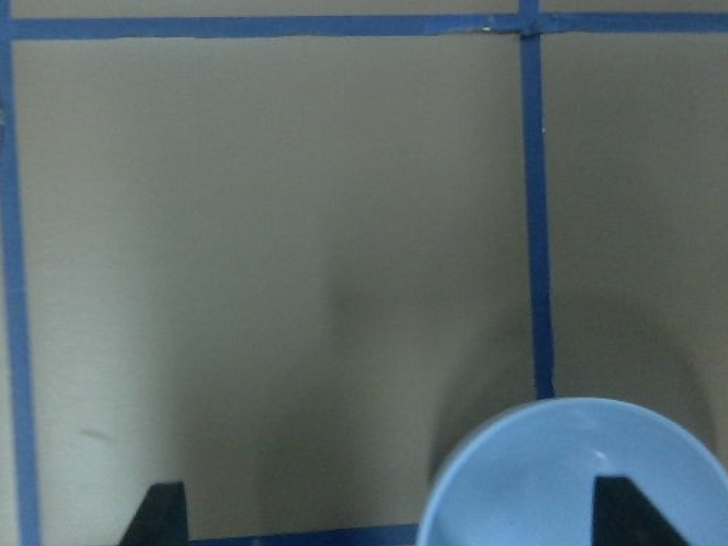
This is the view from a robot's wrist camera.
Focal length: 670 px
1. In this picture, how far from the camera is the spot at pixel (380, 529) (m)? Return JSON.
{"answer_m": 0.319}
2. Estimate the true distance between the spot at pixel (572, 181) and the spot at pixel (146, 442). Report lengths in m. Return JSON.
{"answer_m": 0.229}
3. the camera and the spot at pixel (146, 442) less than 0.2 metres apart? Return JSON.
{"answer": false}
